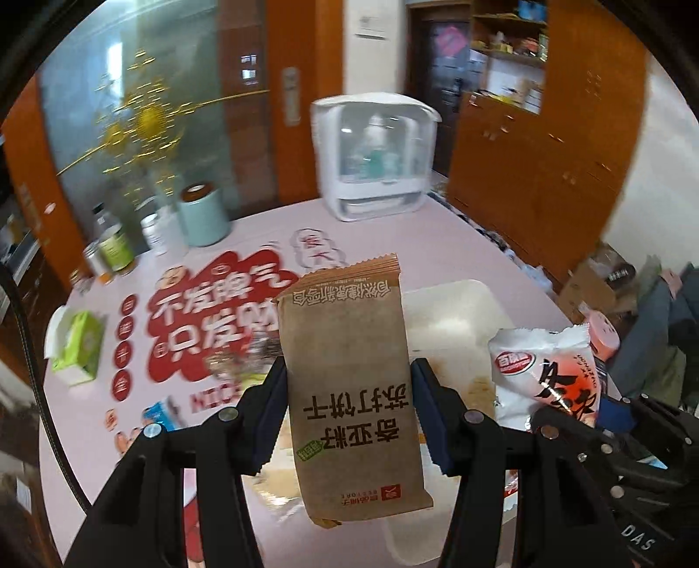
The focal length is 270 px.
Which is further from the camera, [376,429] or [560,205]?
[560,205]

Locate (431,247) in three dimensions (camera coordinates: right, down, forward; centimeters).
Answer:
(18.8, -11.0, 57.8)

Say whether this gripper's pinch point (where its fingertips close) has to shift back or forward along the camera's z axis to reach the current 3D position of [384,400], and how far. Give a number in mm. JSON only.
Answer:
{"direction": "back", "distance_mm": 24}

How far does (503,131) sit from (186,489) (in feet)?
7.461

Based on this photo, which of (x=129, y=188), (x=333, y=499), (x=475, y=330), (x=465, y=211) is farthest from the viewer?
(x=465, y=211)

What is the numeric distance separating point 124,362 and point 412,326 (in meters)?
0.521

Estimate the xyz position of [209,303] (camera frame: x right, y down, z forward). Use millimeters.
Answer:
(-261, 13, 460)

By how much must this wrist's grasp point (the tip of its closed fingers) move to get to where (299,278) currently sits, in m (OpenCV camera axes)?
(-0.092, -0.069, 0.376)

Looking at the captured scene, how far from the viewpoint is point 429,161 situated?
0.579m

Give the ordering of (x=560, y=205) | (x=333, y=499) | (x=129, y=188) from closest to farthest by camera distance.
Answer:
(x=333, y=499) < (x=129, y=188) < (x=560, y=205)

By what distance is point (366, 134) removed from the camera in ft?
1.707

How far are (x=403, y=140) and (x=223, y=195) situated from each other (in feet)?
1.620

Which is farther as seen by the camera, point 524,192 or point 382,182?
point 524,192

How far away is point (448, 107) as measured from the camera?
2206 millimetres

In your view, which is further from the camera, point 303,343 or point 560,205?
point 560,205

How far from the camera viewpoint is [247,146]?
582 millimetres

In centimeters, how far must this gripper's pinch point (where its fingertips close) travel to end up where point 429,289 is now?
26.7

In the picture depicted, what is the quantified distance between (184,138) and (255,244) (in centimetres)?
33.8

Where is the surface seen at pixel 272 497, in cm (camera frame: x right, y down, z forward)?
(-8.6, 22.9, 23.4)

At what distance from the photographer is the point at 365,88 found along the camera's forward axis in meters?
0.548

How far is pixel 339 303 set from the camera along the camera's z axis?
0.119 m

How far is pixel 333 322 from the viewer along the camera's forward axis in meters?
0.116

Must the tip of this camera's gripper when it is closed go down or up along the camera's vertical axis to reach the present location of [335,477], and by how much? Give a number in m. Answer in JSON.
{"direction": "down", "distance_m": 0.046}

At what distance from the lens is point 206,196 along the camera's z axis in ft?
1.659

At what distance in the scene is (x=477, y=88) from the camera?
5.455ft

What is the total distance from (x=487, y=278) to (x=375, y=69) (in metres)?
0.600

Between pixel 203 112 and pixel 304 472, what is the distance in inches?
27.84
